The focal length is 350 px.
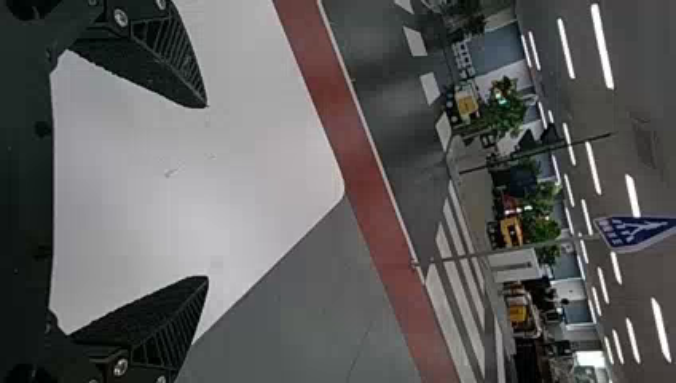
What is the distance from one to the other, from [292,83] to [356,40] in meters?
3.446

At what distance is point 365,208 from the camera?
109.34 inches

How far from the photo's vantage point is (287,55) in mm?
550

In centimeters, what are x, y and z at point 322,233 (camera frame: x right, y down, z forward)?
(-12.3, 26.5, 209.9)

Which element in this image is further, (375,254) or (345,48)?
(345,48)

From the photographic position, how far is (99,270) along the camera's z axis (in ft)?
0.815

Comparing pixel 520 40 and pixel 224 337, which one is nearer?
pixel 224 337

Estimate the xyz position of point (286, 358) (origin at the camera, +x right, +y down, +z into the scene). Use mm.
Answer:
(-259, 764, 1565)

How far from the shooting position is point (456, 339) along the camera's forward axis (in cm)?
417.9

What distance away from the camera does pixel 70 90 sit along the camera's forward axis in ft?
0.856

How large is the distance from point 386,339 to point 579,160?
910.3 centimetres

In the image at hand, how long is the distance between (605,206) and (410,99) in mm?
5747

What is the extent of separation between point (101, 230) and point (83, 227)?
0.012m

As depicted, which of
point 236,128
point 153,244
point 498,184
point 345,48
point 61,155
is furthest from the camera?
point 498,184

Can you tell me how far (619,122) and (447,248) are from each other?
11.468ft

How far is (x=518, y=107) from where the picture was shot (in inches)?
340.23

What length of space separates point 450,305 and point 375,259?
214.9cm

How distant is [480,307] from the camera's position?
6057mm

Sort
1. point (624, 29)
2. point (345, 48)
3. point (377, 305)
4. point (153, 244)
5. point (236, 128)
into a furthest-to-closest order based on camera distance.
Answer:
point (624, 29) > point (345, 48) > point (377, 305) > point (236, 128) > point (153, 244)

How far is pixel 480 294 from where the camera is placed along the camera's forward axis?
6364 mm

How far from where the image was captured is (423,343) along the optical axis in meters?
3.154

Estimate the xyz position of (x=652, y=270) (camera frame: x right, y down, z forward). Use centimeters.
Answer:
(540.5, 140.4, 599.2)

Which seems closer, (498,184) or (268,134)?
(268,134)
